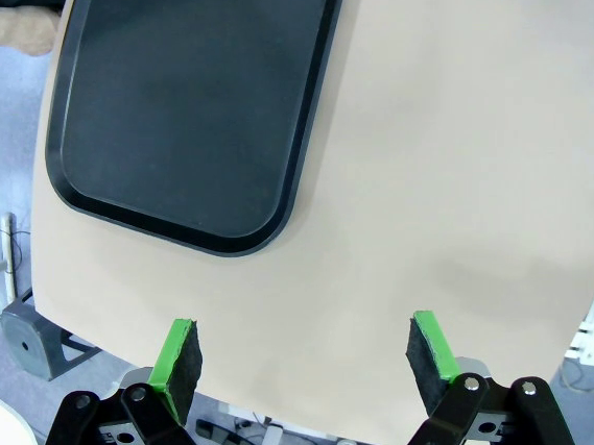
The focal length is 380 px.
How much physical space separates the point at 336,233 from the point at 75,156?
0.880 ft

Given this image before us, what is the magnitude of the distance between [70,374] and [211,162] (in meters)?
1.902

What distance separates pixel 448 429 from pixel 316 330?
261 millimetres

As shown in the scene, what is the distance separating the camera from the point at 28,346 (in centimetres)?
105.5

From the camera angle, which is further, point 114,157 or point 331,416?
point 331,416

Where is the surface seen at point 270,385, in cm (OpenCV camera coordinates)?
(-2.6, 16.2, 35.3)

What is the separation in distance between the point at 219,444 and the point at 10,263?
1.334 metres

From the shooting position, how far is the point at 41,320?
1.047 m

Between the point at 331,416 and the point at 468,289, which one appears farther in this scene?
the point at 331,416

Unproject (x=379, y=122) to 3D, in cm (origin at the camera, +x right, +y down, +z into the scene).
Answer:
(6.4, -7.8, 28.4)

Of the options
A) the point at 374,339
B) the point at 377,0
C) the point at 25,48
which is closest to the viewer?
the point at 377,0

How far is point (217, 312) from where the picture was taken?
344 millimetres

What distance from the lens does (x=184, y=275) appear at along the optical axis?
342 millimetres

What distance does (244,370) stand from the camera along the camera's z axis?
0.354 meters

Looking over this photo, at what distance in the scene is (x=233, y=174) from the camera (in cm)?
31.0

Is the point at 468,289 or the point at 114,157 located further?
the point at 114,157

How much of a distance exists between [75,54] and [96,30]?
34 mm

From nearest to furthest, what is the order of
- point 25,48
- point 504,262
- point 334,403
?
1. point 504,262
2. point 334,403
3. point 25,48

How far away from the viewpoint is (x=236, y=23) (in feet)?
0.924

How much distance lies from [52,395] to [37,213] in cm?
206.5

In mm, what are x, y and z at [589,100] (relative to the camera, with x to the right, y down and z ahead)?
(253, -106, 246)

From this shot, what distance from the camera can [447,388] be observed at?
0.095m

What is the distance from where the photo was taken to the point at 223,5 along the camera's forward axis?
280 mm
